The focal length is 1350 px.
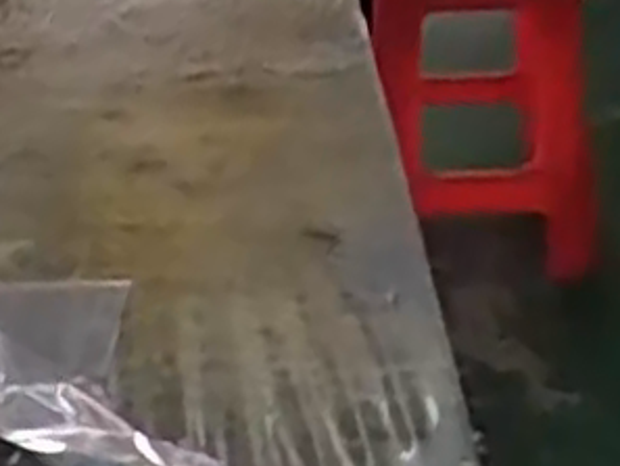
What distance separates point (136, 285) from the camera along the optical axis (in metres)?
0.929

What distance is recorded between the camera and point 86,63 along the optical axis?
1343mm

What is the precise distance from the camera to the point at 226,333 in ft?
2.953

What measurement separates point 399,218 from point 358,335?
0.151 meters

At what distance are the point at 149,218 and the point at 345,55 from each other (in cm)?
34.7

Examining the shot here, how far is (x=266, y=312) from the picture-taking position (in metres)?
0.922

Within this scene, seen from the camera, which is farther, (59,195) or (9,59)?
(9,59)

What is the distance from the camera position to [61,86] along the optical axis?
1.295 metres

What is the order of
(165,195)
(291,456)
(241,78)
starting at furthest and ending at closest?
1. (241,78)
2. (165,195)
3. (291,456)

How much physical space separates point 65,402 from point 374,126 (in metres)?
0.535

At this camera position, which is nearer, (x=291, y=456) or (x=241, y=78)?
(x=291, y=456)

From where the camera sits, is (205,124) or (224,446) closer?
(224,446)

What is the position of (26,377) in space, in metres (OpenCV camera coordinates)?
(-0.160, 0.081, 0.749)

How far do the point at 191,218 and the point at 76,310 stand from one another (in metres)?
0.145

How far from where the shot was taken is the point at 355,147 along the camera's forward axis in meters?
1.171

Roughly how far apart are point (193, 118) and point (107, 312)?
305mm

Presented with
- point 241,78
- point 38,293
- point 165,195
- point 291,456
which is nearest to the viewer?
point 291,456

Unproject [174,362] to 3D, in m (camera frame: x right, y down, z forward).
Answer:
(-0.089, 0.085, 0.876)

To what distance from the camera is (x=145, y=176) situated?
1107mm

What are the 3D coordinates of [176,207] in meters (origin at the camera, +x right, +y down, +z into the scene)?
(-0.105, -0.020, 1.054)

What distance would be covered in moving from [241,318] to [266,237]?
0.113 meters

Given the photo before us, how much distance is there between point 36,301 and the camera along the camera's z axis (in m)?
0.938

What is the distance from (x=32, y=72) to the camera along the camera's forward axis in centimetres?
132.0
